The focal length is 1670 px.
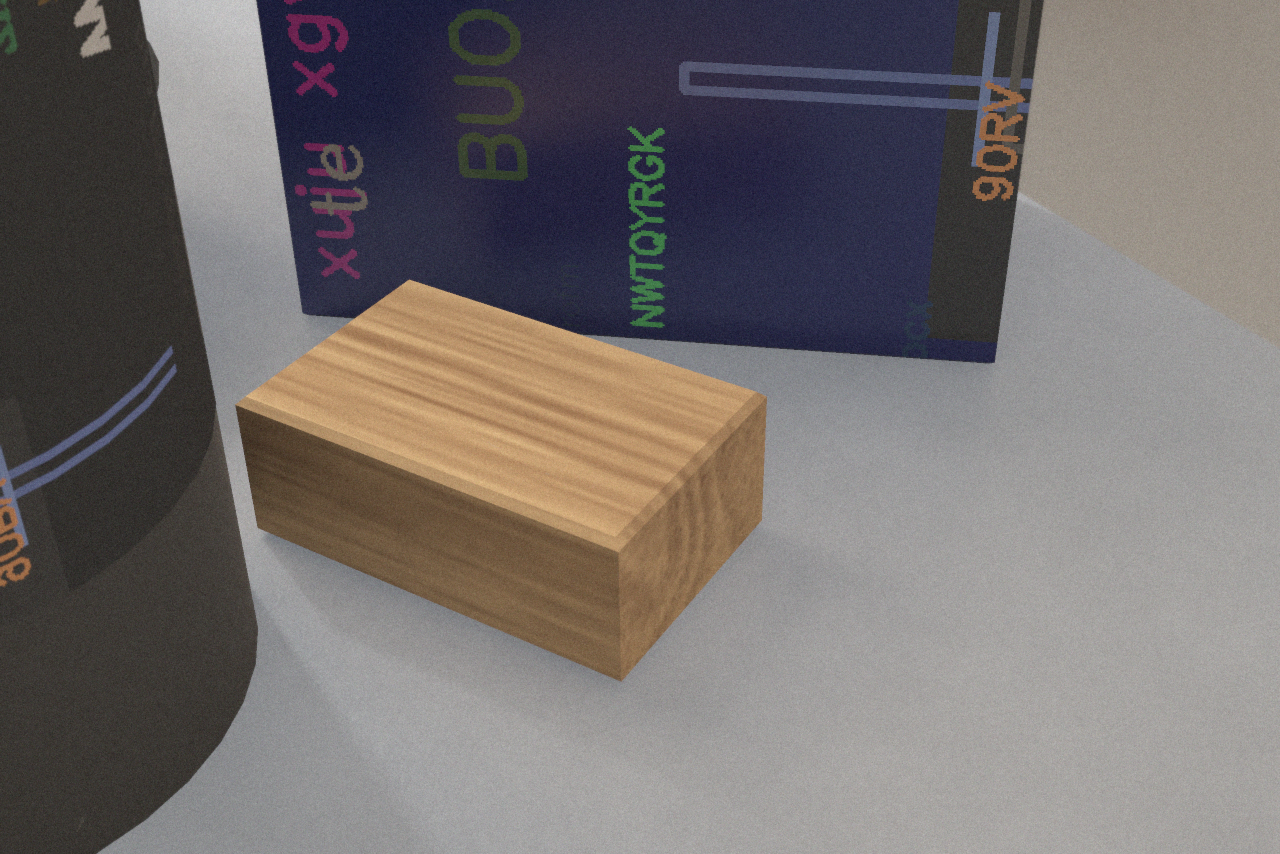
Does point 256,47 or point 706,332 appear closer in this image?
point 706,332

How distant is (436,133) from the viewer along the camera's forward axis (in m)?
0.290

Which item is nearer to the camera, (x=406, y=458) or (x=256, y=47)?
(x=406, y=458)

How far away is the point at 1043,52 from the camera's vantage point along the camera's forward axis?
269.9 cm

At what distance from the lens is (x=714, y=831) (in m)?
0.213

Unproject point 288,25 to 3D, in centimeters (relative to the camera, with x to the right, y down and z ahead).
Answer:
(-5.9, -6.8, 28.2)

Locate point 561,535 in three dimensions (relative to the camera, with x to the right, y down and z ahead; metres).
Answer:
(-0.011, 0.015, 0.225)

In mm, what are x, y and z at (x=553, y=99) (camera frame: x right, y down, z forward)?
(-15, -55, 283)

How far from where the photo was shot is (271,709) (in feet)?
0.761

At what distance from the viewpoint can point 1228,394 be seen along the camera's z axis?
0.292 meters

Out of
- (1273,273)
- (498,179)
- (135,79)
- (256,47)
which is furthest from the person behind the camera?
(1273,273)

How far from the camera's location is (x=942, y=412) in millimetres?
289

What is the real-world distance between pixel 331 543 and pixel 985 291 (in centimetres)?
12.1

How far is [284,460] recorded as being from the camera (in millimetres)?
250

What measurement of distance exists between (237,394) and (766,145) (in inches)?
4.03

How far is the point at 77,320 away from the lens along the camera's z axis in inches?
7.06

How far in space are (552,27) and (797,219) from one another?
53 mm

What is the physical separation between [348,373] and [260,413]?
1.5 centimetres

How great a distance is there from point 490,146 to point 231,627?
10.3 centimetres

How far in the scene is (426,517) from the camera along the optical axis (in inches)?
9.38

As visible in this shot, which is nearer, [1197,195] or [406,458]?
[406,458]

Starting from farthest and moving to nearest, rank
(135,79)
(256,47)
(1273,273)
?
(1273,273)
(256,47)
(135,79)

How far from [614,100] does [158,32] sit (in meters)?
0.197
